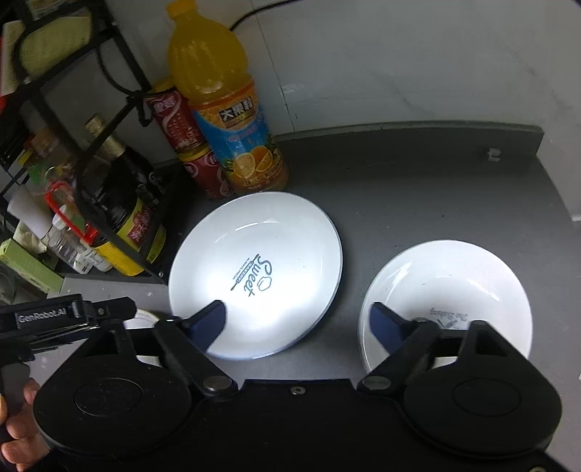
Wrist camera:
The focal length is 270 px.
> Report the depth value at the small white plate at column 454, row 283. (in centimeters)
22.2
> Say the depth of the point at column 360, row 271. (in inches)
10.6
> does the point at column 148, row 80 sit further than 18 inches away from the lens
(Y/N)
N
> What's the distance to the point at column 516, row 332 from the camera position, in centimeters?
16.8
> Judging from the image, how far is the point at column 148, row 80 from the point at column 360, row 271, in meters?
0.353
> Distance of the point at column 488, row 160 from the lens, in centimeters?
30.5
